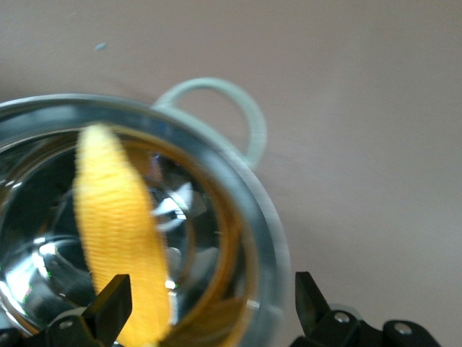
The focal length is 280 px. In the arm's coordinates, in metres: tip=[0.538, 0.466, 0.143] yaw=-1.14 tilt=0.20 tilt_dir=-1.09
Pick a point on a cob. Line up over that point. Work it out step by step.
Cob: at (118, 231)
Where the gripper would land: (197, 225)
Gap right in the picture ≈ -0.060 m
Gap up in the picture ≈ 0.019 m (as if seen from straight overhead; perspective puts the point's pixel below the landing spot)
Picture right, in the arm's axes = (cos(yaw), sin(yaw)) = (cos(-1.14), sin(-1.14)) = (0.418, -0.909)
Picture up, in the arm's axes = (-sin(yaw), cos(yaw)) = (0.909, 0.418)
Move = gap right × picture right + gap up × picture up = -0.060 × (0.418, -0.909) + 0.019 × (0.909, 0.418) = (-0.008, 0.062) m
Goal = tip + move = (0.538, 0.466) + (-0.008, 0.062) = (0.530, 0.528) m
Distance to move = √((-0.008)² + 0.062²) = 0.063 m
Lined up before the move (within 0.02 m)? 0.063 ≥ 0.02, so no
